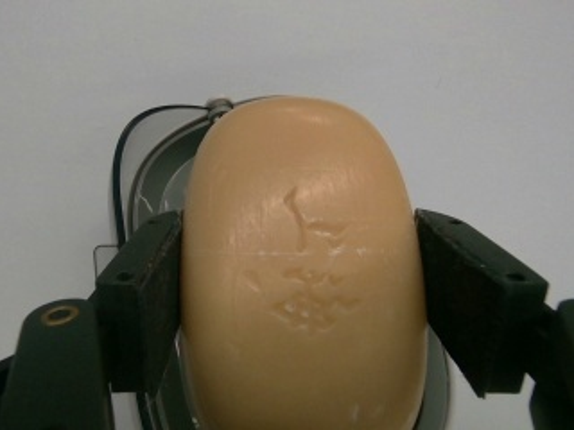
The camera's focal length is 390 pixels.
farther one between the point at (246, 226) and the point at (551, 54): point at (551, 54)
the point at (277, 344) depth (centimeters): 7.2
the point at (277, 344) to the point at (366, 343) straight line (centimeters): 1.7
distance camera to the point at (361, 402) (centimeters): 7.2
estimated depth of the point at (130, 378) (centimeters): 6.7
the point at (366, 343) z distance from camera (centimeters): 7.4
